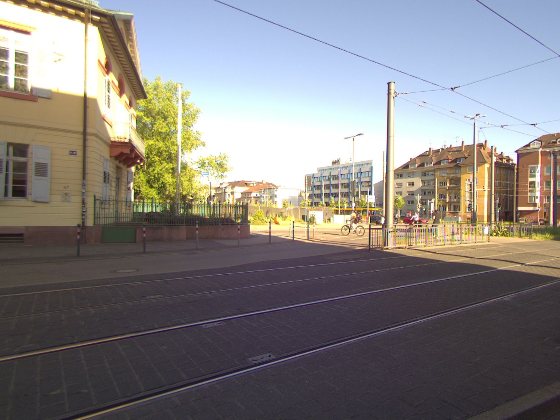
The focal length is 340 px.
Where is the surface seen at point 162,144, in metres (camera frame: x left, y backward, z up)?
(16.97, -50.55, 9.09)

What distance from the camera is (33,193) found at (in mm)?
13125

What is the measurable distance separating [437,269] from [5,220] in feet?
47.7

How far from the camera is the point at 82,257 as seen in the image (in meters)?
10.6

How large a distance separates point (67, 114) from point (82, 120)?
56 cm

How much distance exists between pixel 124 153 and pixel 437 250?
15366 mm

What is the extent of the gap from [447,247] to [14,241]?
16.3m

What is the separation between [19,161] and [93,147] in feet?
15.7

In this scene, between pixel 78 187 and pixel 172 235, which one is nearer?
pixel 78 187

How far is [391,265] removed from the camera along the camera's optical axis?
9102 mm

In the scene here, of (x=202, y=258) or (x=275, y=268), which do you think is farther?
(x=202, y=258)

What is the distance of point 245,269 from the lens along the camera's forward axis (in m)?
8.16

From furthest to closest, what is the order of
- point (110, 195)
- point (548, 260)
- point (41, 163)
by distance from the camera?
point (110, 195) → point (41, 163) → point (548, 260)

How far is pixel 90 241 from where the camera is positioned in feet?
45.8

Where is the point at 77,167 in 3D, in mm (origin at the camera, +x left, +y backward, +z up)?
(8010, -13898, 1606)

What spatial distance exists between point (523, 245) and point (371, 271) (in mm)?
11041

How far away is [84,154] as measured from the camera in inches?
552

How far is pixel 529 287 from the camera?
641 cm

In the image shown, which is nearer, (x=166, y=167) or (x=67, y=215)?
(x=67, y=215)

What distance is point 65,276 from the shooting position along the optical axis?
296 inches

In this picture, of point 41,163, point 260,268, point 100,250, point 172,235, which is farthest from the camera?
point 172,235

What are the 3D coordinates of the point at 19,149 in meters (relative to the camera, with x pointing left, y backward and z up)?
(11.97, -16.18, 2.65)

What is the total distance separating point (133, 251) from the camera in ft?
38.8
